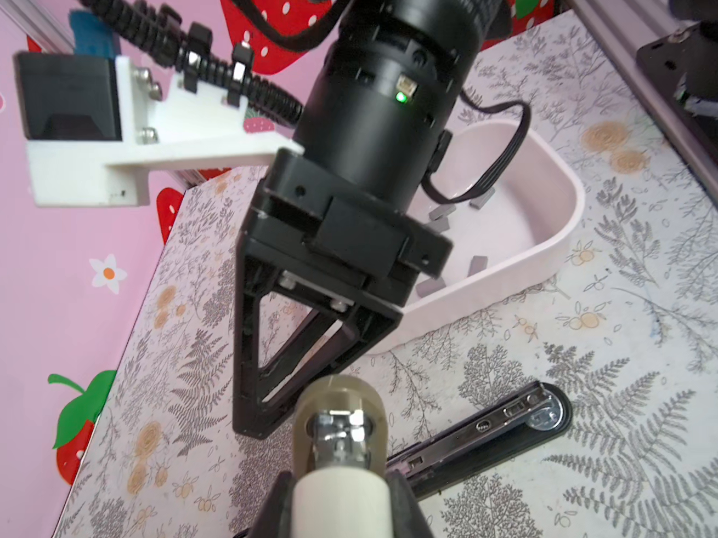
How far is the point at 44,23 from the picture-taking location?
0.567m

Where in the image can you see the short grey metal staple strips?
(478, 264)

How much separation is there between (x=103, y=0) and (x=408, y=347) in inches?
12.16

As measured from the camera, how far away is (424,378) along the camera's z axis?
1.079 feet

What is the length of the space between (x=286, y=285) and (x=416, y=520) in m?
0.084

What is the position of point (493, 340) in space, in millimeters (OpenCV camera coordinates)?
(115, 59, 321)

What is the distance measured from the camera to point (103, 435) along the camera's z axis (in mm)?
471

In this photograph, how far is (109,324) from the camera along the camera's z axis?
573 millimetres

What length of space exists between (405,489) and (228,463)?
349 mm

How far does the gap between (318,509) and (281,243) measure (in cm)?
7.6

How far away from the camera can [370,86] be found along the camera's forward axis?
5.24 inches

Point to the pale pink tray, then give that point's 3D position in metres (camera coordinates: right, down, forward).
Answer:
(546,262), at (0.148, -0.004, 0.299)

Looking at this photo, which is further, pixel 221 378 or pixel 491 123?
pixel 221 378

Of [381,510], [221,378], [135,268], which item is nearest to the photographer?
[381,510]

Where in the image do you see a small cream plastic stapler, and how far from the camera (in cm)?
(339,418), 9.1 cm

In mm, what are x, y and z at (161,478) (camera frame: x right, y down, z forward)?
(-220, 217, 393)

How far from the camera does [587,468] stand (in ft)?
0.820

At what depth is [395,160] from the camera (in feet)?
0.453

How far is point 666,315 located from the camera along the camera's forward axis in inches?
10.99

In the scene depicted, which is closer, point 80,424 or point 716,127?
point 716,127
